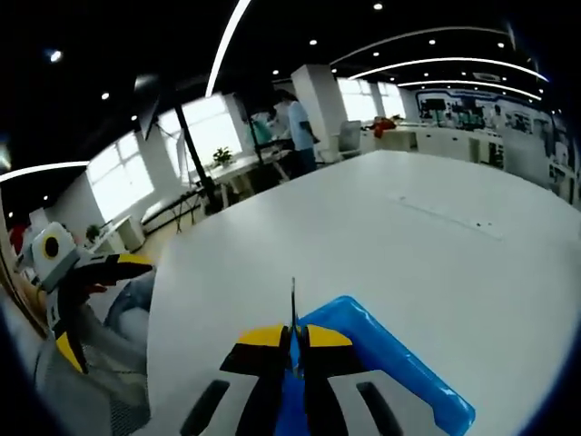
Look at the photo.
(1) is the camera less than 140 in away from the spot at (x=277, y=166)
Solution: Yes.
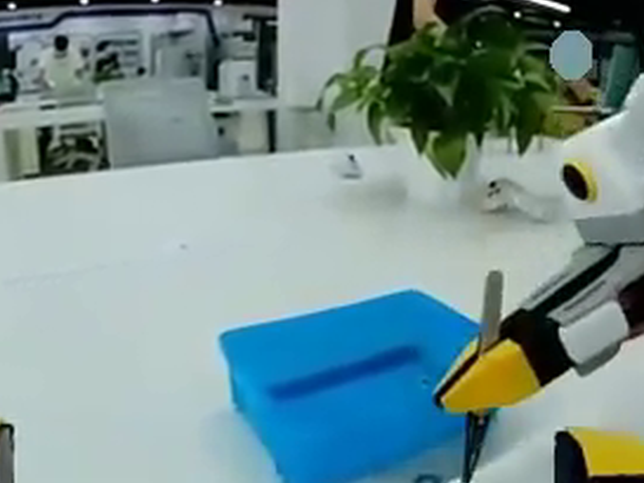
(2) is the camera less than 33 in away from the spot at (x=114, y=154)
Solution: No.
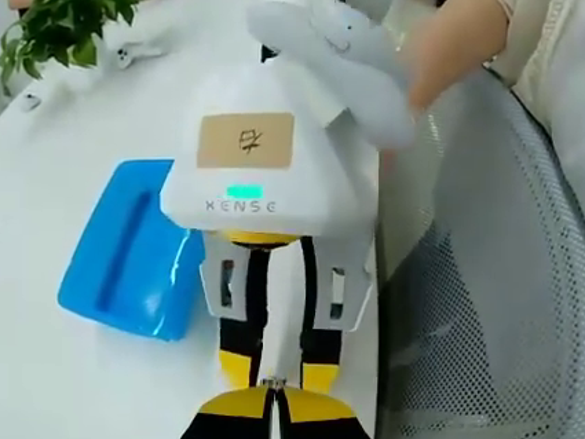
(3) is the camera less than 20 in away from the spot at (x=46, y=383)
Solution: Yes.
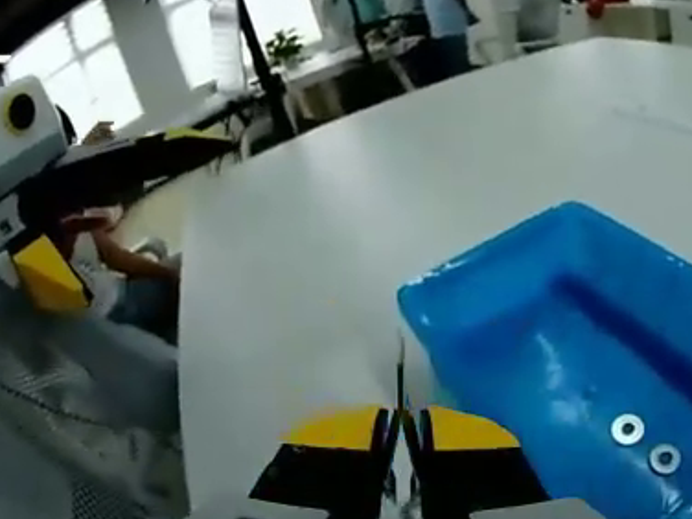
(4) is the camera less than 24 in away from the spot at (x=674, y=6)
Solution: No.
